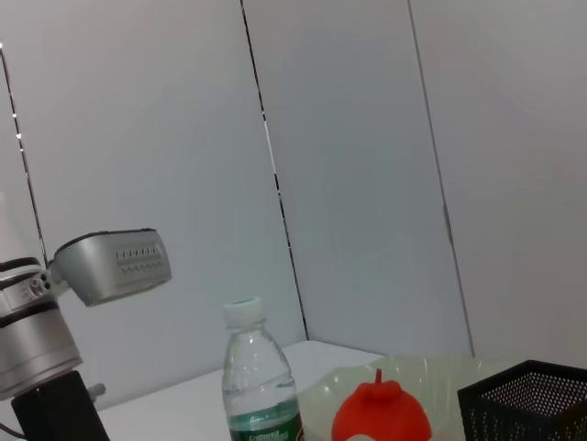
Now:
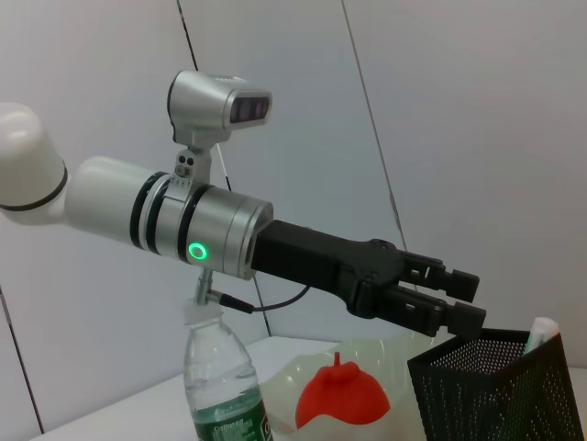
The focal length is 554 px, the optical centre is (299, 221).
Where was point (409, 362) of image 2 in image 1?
[459, 392]
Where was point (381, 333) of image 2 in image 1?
[425, 350]
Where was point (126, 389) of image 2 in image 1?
[163, 380]
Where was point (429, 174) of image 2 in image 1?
[489, 189]
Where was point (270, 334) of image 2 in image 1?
[307, 338]
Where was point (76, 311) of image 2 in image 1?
[121, 300]
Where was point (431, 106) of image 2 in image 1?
[496, 118]
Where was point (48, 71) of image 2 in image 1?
[110, 62]
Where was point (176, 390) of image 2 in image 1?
[212, 386]
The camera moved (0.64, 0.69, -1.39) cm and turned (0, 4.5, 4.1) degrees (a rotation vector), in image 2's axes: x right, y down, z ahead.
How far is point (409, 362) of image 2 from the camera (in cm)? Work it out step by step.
Same point in image 1: (459, 392)
Lens distortion: small
With the camera's turn undone = (459, 392) rotated by (0, -4.5, -4.1) degrees = (424, 378)
Parallax in y = 378 − 362 = 16 px
Pixels from centre = 378 − 221 = 157 px
Depth = (focal length × move down − pixels from centre × move ahead) / parallax = (554 × 0.69 − 157 × (-1.39)) / 16 = (382.26 − (-218.23)) / 16 = 600.49 / 16 = 37.5 cm
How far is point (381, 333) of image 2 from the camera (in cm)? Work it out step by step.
Same point in image 1: (425, 350)
Lens distortion: small
With the camera's turn undone = (425, 350) rotated by (0, -4.5, -4.1) degrees = (389, 340)
Parallax in x = 389 − 381 = 8 px, too small to triangulate
Depth by eye ≈ 79.0 cm
